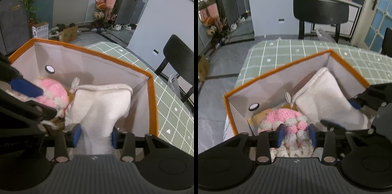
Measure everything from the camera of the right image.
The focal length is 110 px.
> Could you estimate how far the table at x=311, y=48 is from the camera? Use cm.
37.4 cm
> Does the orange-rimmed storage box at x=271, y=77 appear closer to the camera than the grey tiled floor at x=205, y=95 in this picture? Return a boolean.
True
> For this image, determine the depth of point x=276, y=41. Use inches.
15.4 in
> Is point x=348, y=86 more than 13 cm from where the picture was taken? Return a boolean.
True
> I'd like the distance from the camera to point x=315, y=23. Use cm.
63.6 cm
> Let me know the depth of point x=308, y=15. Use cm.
58.6 cm
